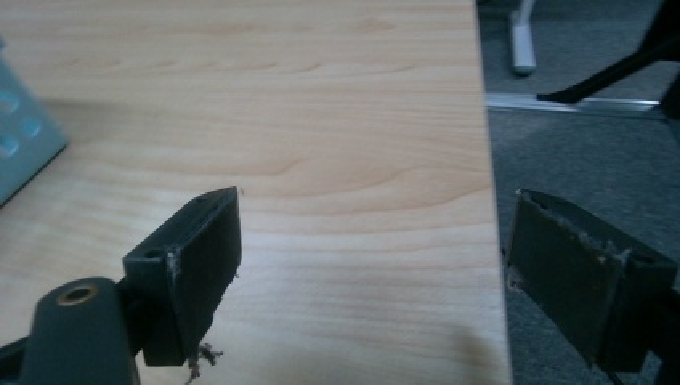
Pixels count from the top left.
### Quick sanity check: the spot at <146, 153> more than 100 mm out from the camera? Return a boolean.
true

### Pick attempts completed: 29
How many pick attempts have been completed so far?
So far, 29 pick attempts have been completed.

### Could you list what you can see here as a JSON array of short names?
["wood-grain tabletop", "black gripper jaws", "light blue-grey object with holes", "grey floor", "metal bar"]

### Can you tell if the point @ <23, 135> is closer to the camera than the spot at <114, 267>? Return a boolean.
false

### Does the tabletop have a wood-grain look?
Yes, its surface shows a light wood-grain pattern.

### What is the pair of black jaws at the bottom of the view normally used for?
They are normally used for gripping and picking up objects.

